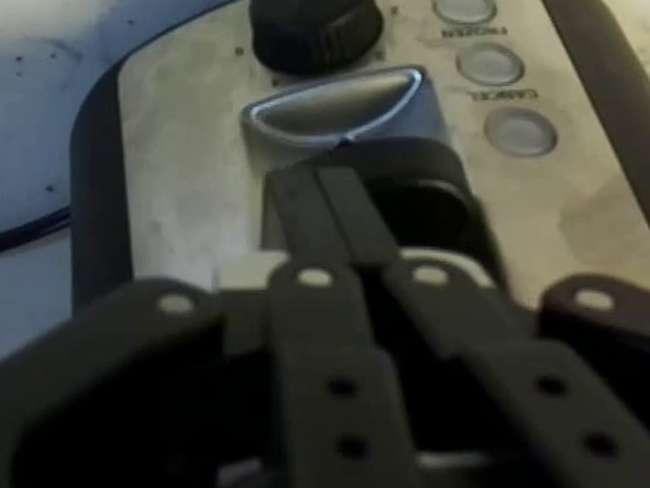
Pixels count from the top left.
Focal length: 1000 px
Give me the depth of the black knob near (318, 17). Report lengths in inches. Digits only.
8.3

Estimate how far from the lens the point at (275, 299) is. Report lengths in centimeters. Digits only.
12.3

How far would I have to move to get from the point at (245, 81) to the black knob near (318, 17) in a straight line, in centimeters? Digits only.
2.2

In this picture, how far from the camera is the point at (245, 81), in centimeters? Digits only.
22.1

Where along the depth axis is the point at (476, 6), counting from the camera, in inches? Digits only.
8.9

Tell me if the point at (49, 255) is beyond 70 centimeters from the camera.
no

